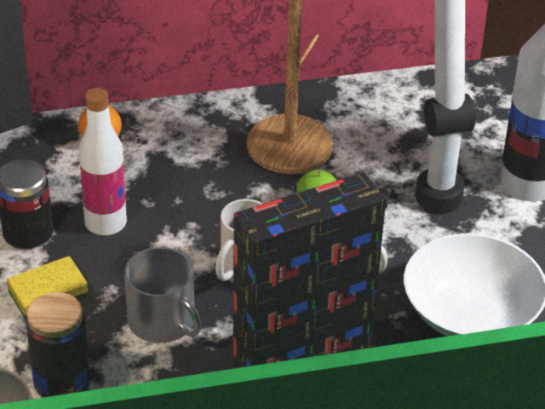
(1) Distance of the spot at x=89, y=211 relative to the bottle located at x=101, y=169 (meters)? Use a full sentence.
Solution: Between the bottle located at x=101, y=169 and the spot at x=89, y=211, the distance is 0.09 meters.
(2) Distance of the spot at x=450, y=352 relative to the jar located at x=25, y=204 (meters)? Use a full sentence.
Solution: Between the jar located at x=25, y=204 and the spot at x=450, y=352, the distance is 0.67 meters.
(3) Distance of the box located at x=307, y=273 relative to the sponge located at x=47, y=282 (meters)? Use a full sentence.
Solution: Between the sponge located at x=47, y=282 and the box located at x=307, y=273, the distance is 0.41 meters.
